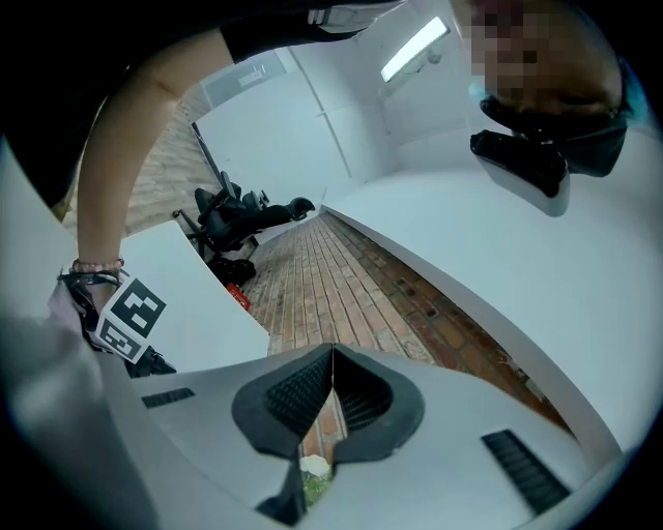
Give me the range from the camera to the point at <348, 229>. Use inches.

Depth: 55.5 in.

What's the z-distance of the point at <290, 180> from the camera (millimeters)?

Roughly 2563 mm from the viewpoint.

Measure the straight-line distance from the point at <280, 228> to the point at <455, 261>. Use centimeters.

Around 278.4 cm.

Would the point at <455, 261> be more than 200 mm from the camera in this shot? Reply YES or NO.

YES

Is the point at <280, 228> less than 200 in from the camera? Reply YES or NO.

YES

